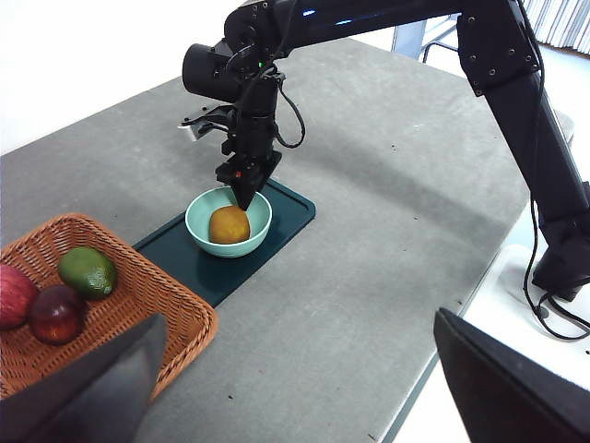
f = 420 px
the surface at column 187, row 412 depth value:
457 millimetres
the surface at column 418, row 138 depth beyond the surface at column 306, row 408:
372 millimetres
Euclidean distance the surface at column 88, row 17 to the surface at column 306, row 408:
761 millimetres
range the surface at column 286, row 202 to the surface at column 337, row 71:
487 millimetres
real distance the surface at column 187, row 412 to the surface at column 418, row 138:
639 millimetres
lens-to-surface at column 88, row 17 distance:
765 millimetres
